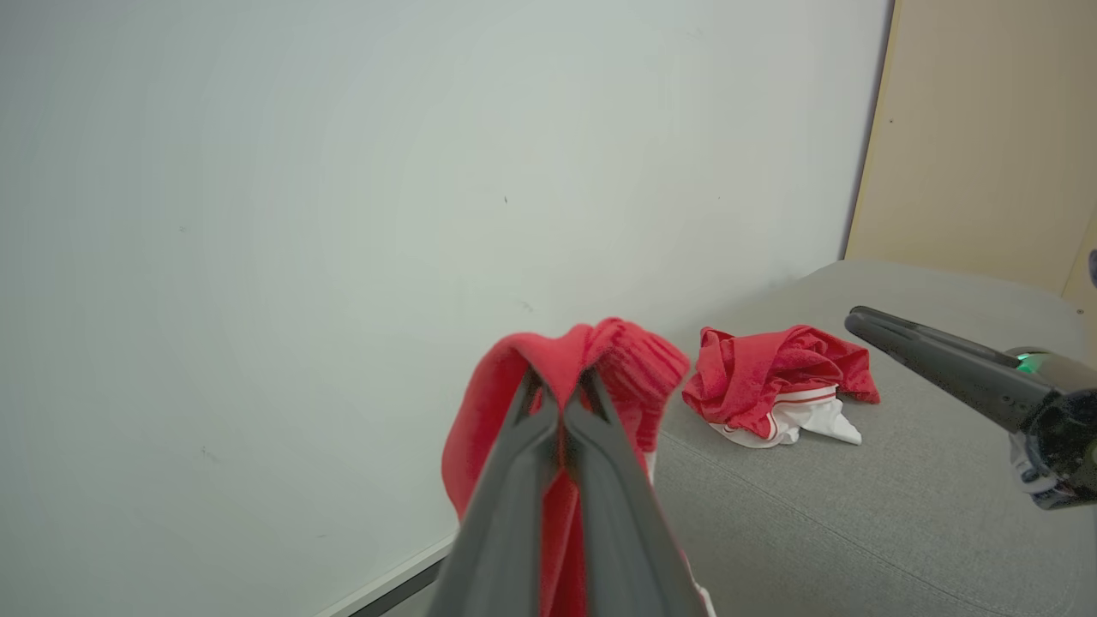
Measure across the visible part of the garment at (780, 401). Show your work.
Physical size ≈ 12.8 cm
Endpoints: (779, 331), (782, 442)
Size in the image = √((782 − 779)² + (442 − 331)²) = 111 px
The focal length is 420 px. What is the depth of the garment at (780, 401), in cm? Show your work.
Depth = focal length × physical size / size in the image = 420 × 12.8 / 111 = 48.4 cm
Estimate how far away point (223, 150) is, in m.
0.396
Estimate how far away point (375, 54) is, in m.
0.456
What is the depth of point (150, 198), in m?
0.371
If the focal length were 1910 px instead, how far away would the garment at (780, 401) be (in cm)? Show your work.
Depth = focal length × physical size / size in the image = 1910 × 12.8 / 111 = 220.3 cm
